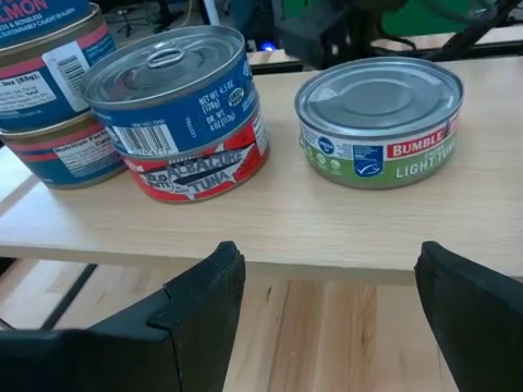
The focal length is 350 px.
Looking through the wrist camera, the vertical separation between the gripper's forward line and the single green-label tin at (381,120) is 1.3 in up.
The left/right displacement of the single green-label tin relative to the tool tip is 1.2 in right.
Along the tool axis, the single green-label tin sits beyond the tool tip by 2.8 in.
